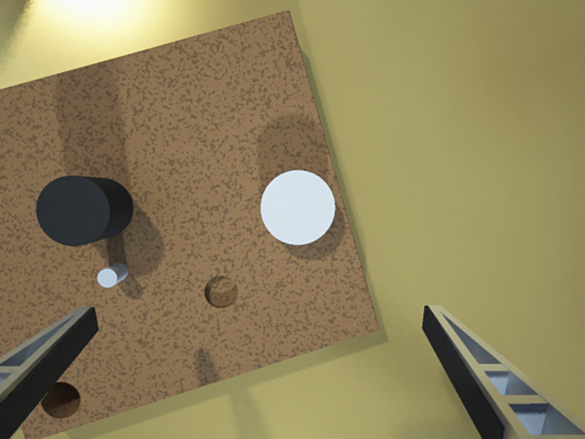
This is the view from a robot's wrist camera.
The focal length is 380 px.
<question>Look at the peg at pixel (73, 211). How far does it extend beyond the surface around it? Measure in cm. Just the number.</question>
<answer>2.3</answer>
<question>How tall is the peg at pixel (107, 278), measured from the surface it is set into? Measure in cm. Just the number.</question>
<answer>1.2</answer>
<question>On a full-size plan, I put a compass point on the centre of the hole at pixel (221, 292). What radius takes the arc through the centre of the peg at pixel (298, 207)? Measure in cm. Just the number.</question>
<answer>4.6</answer>
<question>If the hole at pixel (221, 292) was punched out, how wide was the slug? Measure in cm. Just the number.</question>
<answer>1.4</answer>
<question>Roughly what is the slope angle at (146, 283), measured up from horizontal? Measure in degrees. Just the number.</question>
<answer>0</answer>
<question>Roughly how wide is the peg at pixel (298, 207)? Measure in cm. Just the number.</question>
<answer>2.8</answer>
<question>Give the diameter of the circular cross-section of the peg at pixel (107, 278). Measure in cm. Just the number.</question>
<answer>0.7</answer>
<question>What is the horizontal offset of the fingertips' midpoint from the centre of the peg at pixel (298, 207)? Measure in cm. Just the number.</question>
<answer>3.2</answer>
